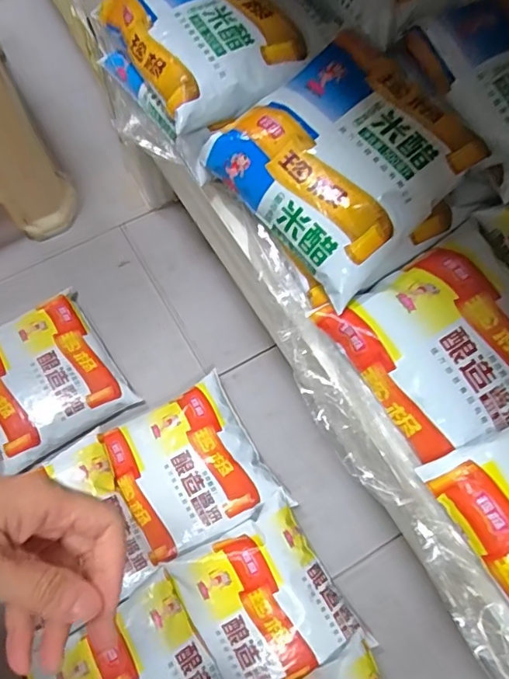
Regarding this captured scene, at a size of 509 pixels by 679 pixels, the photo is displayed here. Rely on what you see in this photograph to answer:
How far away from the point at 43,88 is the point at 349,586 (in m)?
0.647

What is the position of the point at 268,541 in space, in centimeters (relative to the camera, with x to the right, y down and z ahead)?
(1.1, 15.8, 41.6)

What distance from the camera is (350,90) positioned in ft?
1.006

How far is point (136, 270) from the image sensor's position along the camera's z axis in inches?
21.60

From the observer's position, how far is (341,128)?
30.2 centimetres

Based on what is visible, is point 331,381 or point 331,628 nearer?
point 331,381

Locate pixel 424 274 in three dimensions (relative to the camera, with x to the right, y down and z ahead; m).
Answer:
(0.101, -0.038, 0.314)

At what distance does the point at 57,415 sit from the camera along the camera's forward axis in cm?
47.1

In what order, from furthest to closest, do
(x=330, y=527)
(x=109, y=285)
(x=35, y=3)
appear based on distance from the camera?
(x=35, y=3), (x=109, y=285), (x=330, y=527)

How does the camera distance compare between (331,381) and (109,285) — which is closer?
(331,381)

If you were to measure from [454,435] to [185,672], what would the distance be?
0.270 m

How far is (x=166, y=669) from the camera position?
38.9cm

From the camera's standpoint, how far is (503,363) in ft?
0.971

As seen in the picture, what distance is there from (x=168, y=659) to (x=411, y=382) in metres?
0.277

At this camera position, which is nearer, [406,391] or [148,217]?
[406,391]

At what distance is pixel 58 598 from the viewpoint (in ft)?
0.854

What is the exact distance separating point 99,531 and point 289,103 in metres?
0.264

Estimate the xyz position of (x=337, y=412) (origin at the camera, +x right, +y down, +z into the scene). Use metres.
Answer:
(0.048, 0.042, 0.308)

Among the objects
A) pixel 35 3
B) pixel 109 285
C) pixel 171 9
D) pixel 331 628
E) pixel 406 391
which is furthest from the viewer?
pixel 35 3

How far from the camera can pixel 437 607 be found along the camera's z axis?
441 millimetres

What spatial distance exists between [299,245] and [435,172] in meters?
0.086

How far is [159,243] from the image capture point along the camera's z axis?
0.552m

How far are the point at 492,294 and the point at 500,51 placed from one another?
149 millimetres
